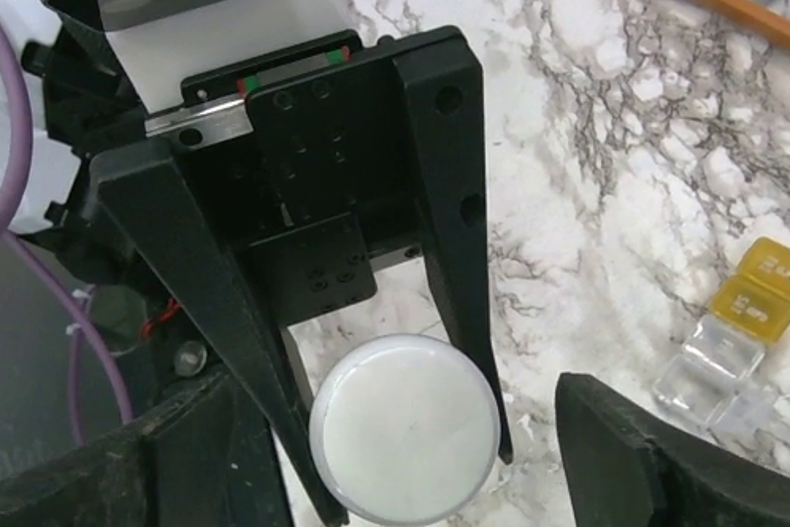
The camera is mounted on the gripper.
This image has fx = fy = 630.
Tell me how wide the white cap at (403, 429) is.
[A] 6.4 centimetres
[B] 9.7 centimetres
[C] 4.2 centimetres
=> [C] 4.2 centimetres
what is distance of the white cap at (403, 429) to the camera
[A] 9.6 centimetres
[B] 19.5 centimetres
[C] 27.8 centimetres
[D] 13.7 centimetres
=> [D] 13.7 centimetres
